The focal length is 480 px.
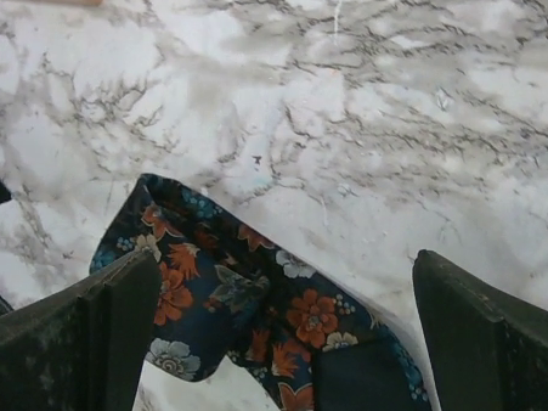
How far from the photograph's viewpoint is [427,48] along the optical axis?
0.776 feet

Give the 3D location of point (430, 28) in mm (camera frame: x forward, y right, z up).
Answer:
(236, 80, 90)

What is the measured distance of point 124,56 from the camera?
373 millimetres

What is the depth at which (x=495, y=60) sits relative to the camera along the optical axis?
21.7cm

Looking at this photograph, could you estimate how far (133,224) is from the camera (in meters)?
0.261

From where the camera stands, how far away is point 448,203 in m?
0.226

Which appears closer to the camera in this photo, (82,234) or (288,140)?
(288,140)

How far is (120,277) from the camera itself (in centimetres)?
12.2

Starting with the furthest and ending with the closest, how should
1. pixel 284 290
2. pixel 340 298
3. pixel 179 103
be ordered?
pixel 179 103, pixel 284 290, pixel 340 298

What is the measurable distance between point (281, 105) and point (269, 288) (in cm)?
10.9

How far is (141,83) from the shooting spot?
1.180 ft

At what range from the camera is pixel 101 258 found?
27.1 cm

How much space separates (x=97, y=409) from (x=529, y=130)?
19.9 cm

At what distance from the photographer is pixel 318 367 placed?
247 mm

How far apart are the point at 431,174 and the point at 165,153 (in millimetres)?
189

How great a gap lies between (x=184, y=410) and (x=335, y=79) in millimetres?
229

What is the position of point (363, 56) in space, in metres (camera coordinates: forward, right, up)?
(0.257, 0.049, 0.081)

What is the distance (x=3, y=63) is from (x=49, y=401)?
1.593 ft

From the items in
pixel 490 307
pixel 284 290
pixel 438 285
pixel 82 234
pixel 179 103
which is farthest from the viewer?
pixel 82 234

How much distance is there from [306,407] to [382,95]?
0.167m

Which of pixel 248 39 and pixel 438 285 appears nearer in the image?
pixel 438 285

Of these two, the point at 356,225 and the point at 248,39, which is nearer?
the point at 356,225

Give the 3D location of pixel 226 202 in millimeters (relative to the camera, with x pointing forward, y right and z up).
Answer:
(304, -30, 2)
